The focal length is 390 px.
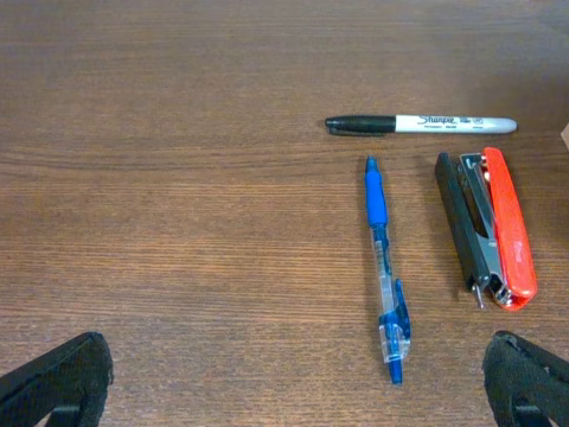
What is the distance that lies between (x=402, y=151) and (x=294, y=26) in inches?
7.24

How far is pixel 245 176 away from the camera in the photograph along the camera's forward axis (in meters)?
0.27

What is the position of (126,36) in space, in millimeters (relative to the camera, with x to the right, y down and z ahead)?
(-154, -173, 381)

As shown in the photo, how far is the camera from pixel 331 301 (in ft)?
0.70

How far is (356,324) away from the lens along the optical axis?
20.6 centimetres

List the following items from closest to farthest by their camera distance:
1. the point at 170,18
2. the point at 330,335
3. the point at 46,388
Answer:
1. the point at 46,388
2. the point at 330,335
3. the point at 170,18

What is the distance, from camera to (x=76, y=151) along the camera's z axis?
11.67 inches

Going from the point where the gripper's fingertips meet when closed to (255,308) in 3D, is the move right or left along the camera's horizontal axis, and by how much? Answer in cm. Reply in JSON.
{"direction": "left", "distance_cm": 1.9}

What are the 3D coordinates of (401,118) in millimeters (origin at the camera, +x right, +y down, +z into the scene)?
(85, -69, 274)

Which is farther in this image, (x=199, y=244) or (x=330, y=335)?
(x=199, y=244)

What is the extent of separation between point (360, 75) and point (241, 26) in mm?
137

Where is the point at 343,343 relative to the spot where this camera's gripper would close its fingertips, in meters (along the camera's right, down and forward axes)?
(0.028, 0.034, 0.106)

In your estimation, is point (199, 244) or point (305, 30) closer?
point (199, 244)

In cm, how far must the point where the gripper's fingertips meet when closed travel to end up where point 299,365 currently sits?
11.1

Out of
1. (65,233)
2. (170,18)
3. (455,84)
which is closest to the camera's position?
(65,233)

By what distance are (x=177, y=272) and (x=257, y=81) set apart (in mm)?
180

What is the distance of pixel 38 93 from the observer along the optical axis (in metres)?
0.34

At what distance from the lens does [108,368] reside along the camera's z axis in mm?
98

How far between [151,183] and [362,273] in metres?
0.16

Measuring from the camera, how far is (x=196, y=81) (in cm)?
33.4

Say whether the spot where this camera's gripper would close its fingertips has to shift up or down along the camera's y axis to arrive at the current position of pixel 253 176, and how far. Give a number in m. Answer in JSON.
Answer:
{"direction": "up", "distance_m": 0.060}

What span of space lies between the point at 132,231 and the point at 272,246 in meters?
0.09

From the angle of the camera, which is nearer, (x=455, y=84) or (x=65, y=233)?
(x=65, y=233)

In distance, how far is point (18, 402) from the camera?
6.7 centimetres

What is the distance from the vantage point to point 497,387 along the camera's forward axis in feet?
0.29

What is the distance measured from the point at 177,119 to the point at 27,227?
12.8cm

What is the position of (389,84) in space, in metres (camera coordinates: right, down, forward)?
(0.087, -0.106, 0.313)
